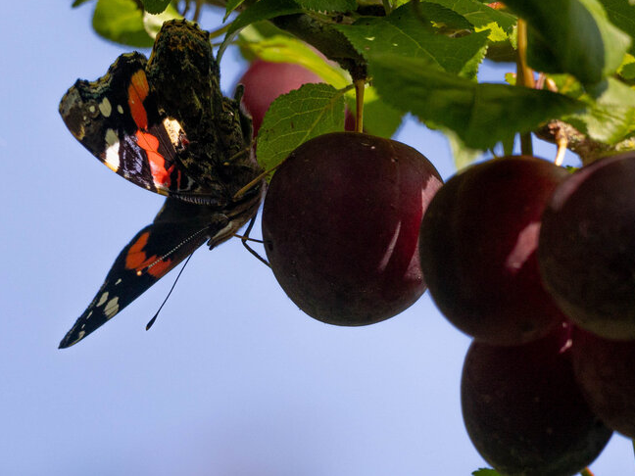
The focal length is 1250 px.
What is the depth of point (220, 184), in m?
0.228
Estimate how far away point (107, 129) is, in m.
0.224
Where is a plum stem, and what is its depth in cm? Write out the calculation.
Pixel: (524, 79)
Opposite edges: (521, 19), (527, 154)
Apparent span = √((527 - 521)² + (154 - 19)²) = 135 px
True span ≈ 1.7 cm
Depth = focal length · true span / apparent span = 1250 · 1.7 / 135 = 15.7 cm
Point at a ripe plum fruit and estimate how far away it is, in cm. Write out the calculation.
Pixel: (348, 226)
Opposite edges: (338, 324), (360, 134)
Apparent span = √((360 - 338)² + (324 - 134)²) = 191 px
True span ≈ 2.8 cm
Depth = focal length · true span / apparent span = 1250 · 2.8 / 191 = 18.3 cm
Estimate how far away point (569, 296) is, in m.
0.139
